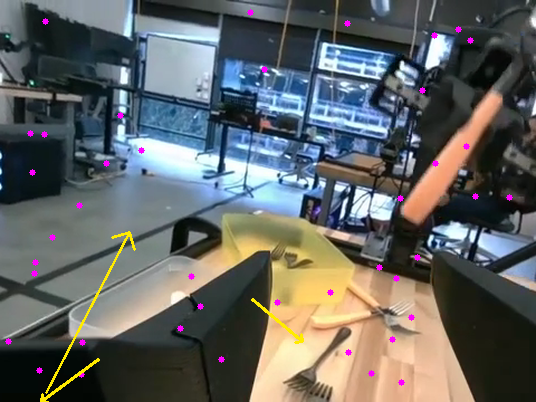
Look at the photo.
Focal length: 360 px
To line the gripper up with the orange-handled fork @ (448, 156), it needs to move 3.3 inches right.
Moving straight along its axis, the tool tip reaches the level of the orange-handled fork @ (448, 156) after 6.5 inches.
